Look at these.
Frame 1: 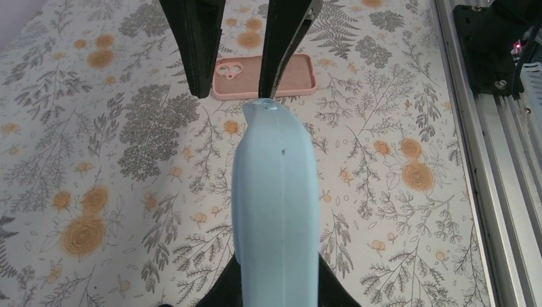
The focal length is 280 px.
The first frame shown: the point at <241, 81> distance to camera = 41.2 cm
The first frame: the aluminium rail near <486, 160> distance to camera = 35.7 cm
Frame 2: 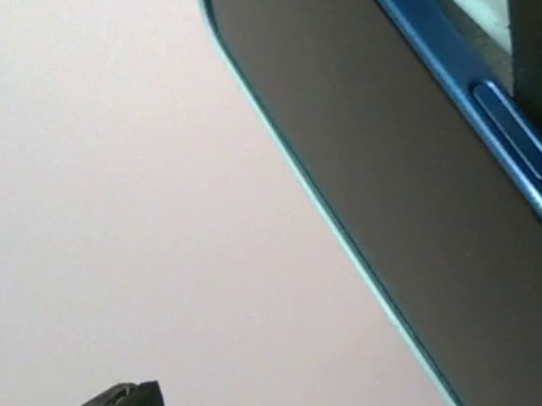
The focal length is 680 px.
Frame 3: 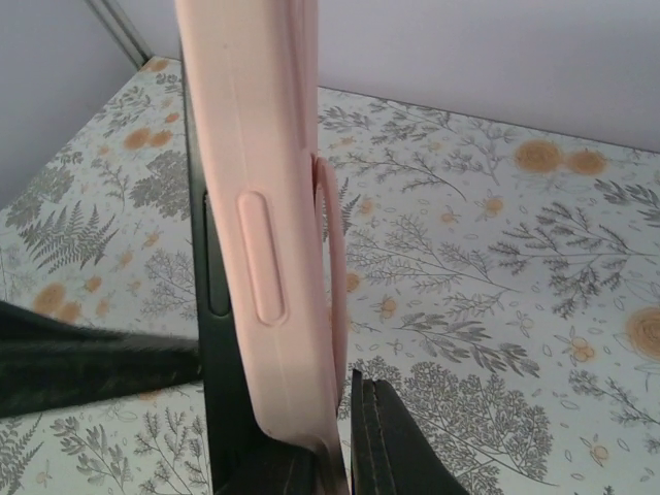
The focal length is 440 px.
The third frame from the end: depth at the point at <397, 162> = 35.6 cm
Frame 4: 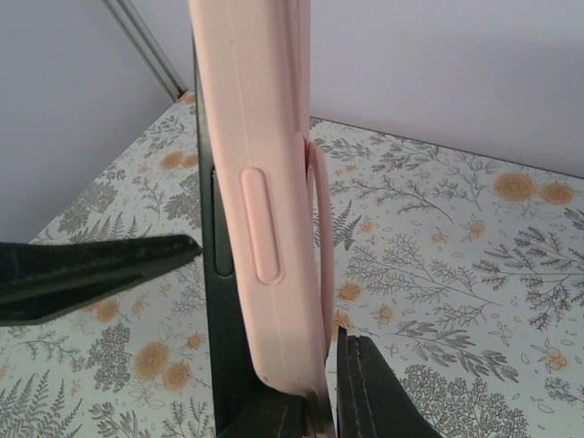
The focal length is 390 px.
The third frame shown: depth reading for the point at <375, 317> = 36.6 cm
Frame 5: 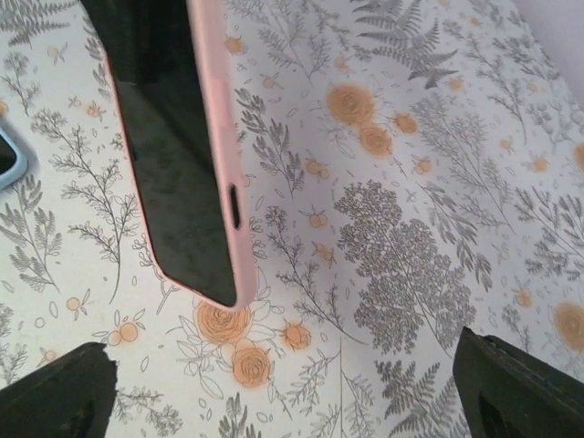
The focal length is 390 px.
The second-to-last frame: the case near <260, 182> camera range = 5.5 cm
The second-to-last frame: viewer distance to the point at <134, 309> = 48.3 cm
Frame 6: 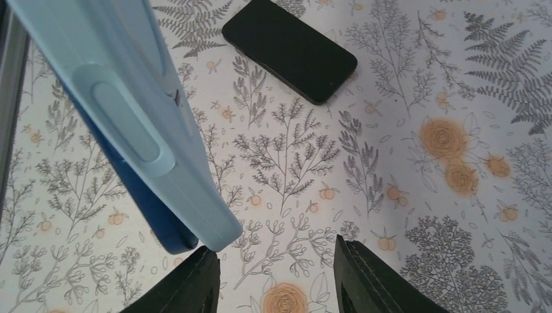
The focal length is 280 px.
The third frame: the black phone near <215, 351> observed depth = 6.7 cm
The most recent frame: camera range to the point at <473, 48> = 30.5 cm
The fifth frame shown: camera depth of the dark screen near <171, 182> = 16.8 cm
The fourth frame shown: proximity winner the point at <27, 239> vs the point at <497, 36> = the point at <497, 36>
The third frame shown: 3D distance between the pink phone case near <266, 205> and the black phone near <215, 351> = 2.6 cm
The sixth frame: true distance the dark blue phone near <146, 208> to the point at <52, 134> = 29.3 cm
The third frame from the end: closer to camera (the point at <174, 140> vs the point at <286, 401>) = the point at <286, 401>
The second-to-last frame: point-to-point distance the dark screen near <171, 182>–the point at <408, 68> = 31.2 cm
